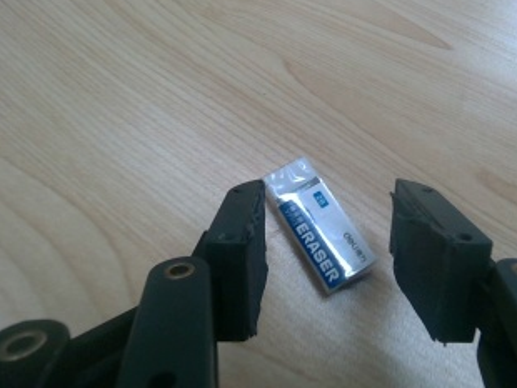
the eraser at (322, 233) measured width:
1.8 cm
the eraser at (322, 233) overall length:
3.9 cm
